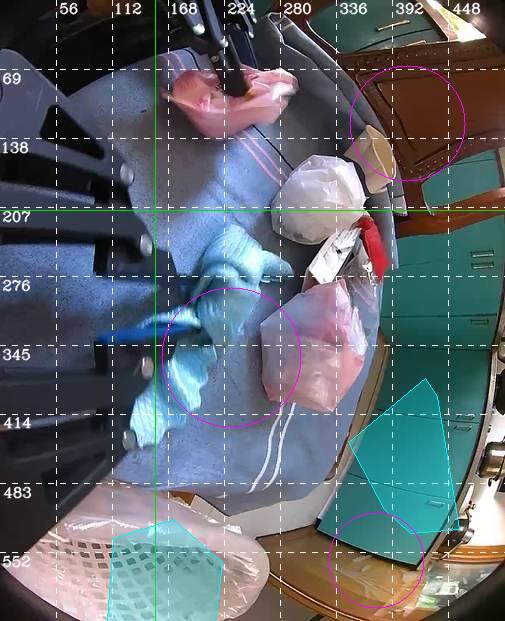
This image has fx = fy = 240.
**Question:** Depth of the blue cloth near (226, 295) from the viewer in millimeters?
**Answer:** ~114 millimetres.

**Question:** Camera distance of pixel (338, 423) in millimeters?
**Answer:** ~214 millimetres.

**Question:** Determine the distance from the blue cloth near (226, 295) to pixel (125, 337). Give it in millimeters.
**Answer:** ~55 millimetres.

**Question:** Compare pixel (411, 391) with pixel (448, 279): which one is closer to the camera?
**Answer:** Pixel (448, 279).

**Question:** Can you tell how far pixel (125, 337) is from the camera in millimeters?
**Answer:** ~70 millimetres.

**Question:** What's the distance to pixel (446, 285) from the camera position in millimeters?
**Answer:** ~732 millimetres.

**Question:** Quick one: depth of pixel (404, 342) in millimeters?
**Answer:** ~1243 millimetres.

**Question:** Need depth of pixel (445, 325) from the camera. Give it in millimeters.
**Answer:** ~914 millimetres.

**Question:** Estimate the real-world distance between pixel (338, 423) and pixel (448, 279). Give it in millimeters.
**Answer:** ~871 millimetres.

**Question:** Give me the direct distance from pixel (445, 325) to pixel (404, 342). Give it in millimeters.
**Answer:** ~355 millimetres.

